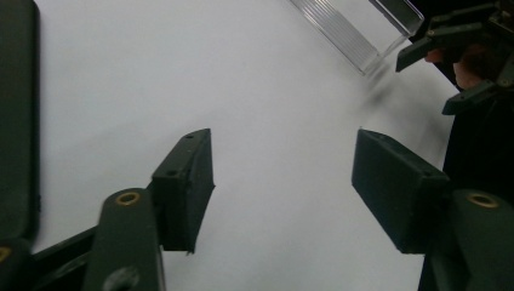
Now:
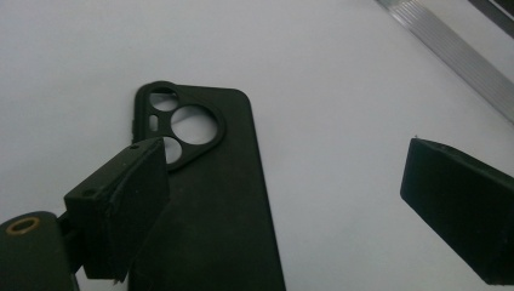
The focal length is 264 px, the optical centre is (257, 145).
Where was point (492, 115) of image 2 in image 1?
[340, 60]
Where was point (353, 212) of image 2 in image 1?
[162, 123]
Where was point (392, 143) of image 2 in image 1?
[226, 69]
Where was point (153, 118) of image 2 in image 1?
out of view
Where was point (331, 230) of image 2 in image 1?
[129, 138]
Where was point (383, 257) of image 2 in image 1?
hidden
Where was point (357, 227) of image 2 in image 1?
[163, 136]
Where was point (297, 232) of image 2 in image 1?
[82, 136]
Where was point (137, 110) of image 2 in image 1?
out of view
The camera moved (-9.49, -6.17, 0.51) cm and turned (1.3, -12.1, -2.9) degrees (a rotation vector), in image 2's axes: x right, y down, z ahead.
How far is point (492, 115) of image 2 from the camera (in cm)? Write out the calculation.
Same point in image 1: (340, 60)
Lens distortion: small
Corrected for the turn = (340, 60) rotated by (-1.3, 12.1, 2.9) degrees = (410, 65)
Disparity in x = 410 - 492 = -82 px
Pixels from centre = 410 - 257 = 153 px
Depth = (focal length * move right - pixels from centre * move ahead) / disparity = (264 * (-9.49) - 153 * 0.51) / (-82) = (-2505.36 - 78.03) / (-82) = -2583.39 / (-82) = 31.5 cm
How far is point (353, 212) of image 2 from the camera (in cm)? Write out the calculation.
Same point in image 1: (162, 123)
Lens distortion: small
Corrected for the turn = (162, 123) rotated by (-1.3, 12.1, 2.9) degrees = (222, 127)
Disparity in x = 222 - 353 = -131 px
Pixels from centre = 222 - 257 = -35 px
Depth = (focal length * move right - pixels from centre * move ahead) / disparity = (264 * (-9.49) - (-35) * 0.51) / (-131) = (-2505.36 - (-17.85)) / (-131) = -2487.51 / (-131) = 19.0 cm
